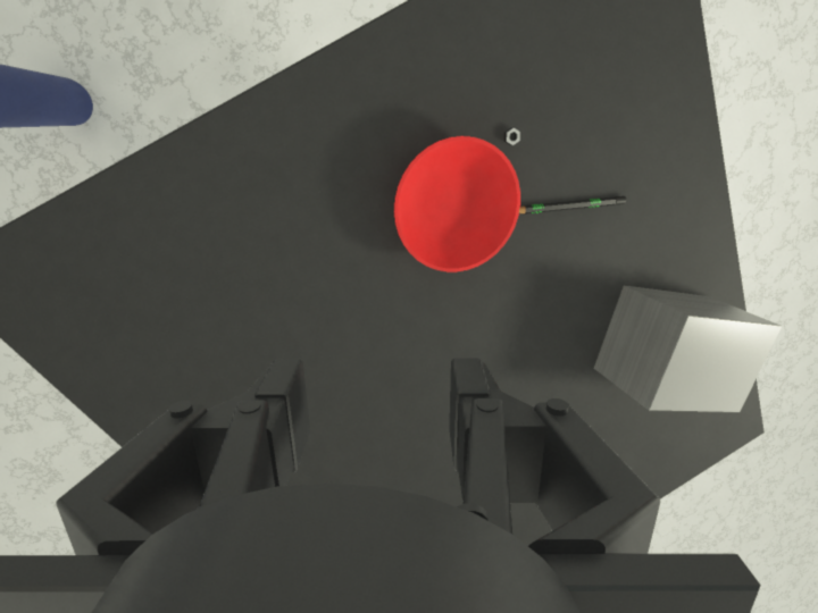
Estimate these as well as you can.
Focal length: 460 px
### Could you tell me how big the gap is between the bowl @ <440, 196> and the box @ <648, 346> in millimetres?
179 millimeters

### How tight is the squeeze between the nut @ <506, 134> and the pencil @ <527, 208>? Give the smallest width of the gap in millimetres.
59 millimeters

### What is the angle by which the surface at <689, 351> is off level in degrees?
0°

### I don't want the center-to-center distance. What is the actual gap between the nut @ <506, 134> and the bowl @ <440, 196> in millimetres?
26 millimeters

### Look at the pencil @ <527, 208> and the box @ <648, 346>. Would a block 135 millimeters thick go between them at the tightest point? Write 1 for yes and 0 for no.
0

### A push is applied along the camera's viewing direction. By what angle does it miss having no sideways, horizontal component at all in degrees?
27°

